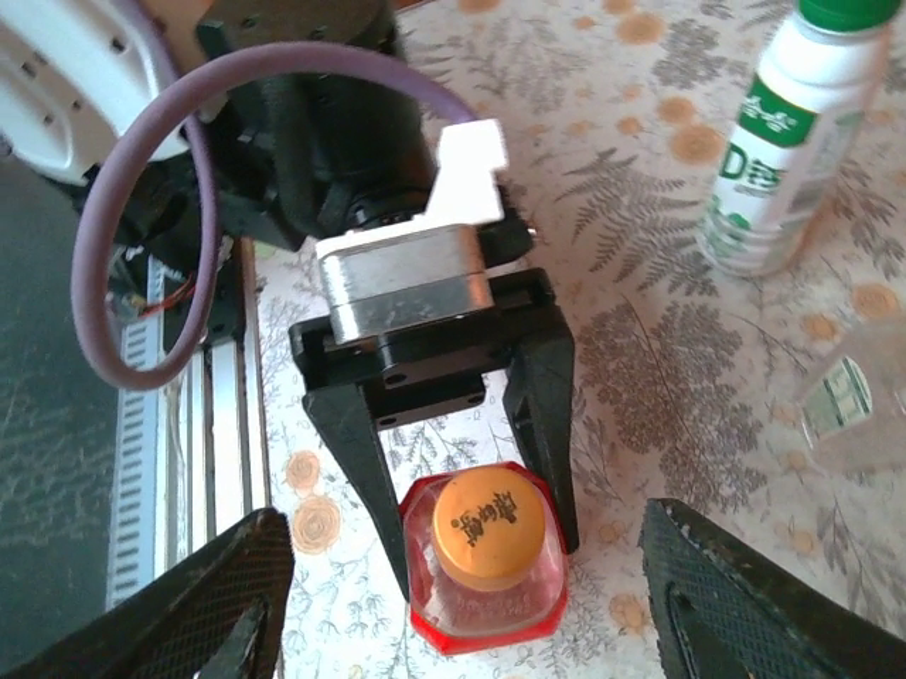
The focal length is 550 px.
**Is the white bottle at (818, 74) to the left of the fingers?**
No

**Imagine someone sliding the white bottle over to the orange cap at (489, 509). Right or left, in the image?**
Left

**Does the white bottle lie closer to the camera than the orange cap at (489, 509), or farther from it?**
Farther

